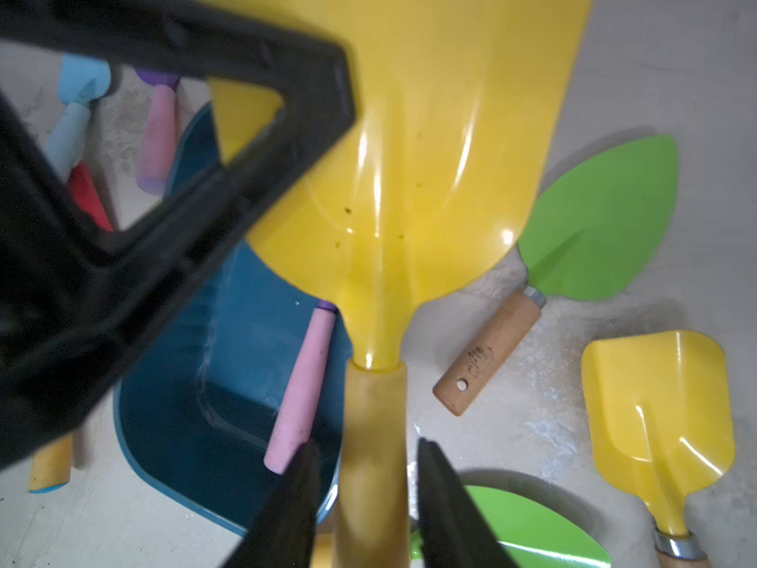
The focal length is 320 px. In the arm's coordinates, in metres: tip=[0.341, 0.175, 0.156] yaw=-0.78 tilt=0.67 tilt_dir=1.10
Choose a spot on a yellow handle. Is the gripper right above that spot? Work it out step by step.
Yellow handle: at (372, 515)
Where the gripper would land: (366, 463)
Gap right in the picture: about 0.006 m
Gap up in the picture: about -0.004 m
Picture right, in the arm's axes = (cos(yaw), sin(yaw)) = (cos(-0.78), sin(-0.78)) = (0.711, -0.703)
Picture up, in the arm's axes = (-sin(yaw), cos(yaw)) = (0.703, 0.711)
Move = gap right * picture right + gap up * picture up = 0.006 * (0.711, -0.703) + (-0.004) * (0.703, 0.711) = (0.001, -0.007) m
Target = tip + move = (0.341, 0.175) + (0.001, -0.007) = (0.342, 0.168) m
Distance to move = sqrt(0.001^2 + (-0.007)^2) = 0.007 m
Lined up (within 0.02 m)? 0.007 < 0.02, so yes
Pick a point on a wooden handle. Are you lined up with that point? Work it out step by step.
Wooden handle: at (517, 314)
Where the gripper would land: (366, 463)
Gap right in the picture: about 0.068 m
Gap up in the picture: about 0.051 m
Picture right, in the arm's axes = (cos(yaw), sin(yaw)) = (cos(-0.78), sin(-0.78)) = (0.711, -0.703)
Picture up, in the arm's axes = (-sin(yaw), cos(yaw)) = (0.703, 0.711)
Move = gap right * picture right + gap up * picture up = 0.068 * (0.711, -0.703) + 0.051 * (0.703, 0.711) = (0.084, -0.012) m
Target = tip + move = (0.341, 0.175) + (0.084, -0.012) = (0.425, 0.163) m
Distance to move = sqrt(0.084^2 + (-0.012)^2) = 0.085 m
Lined up (within 0.02 m)? 0.085 >= 0.02, so no
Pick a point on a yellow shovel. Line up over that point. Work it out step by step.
Yellow shovel: at (653, 379)
Where the gripper would land: (366, 463)
Gap right in the picture: about 0.139 m
Gap up in the picture: about 0.015 m
Picture right, in the arm's axes = (cos(yaw), sin(yaw)) = (cos(-0.78), sin(-0.78)) = (0.711, -0.703)
Picture up, in the arm's axes = (-sin(yaw), cos(yaw)) = (0.703, 0.711)
Move = gap right * picture right + gap up * picture up = 0.139 * (0.711, -0.703) + 0.015 * (0.703, 0.711) = (0.109, -0.087) m
Target = tip + move = (0.341, 0.175) + (0.109, -0.087) = (0.450, 0.088) m
Distance to move = sqrt(0.109^2 + (-0.087)^2) = 0.139 m
Lined up to begin with (within 0.02 m)? 0.139 >= 0.02, so no
